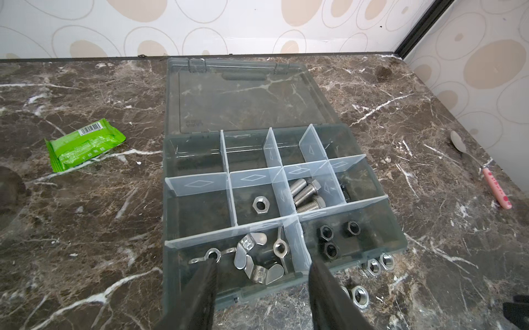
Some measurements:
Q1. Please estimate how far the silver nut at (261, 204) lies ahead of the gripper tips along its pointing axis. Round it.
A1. Approximately 16 cm.

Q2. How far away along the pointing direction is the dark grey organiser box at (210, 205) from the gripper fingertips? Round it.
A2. Estimated 15 cm.

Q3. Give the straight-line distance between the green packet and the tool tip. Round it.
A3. The green packet is 30 cm away.

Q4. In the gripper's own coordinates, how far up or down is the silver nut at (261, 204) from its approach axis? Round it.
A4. The gripper should go 9 cm down.

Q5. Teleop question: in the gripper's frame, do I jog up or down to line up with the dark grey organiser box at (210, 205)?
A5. It's down in the gripper's frame.

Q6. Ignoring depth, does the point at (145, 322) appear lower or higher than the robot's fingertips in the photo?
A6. In the photo, the point at (145, 322) appears lower than the robot's fingertips.

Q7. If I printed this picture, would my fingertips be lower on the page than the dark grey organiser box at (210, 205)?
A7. Yes.

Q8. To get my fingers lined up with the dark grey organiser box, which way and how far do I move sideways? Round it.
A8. Maybe 7 cm left.

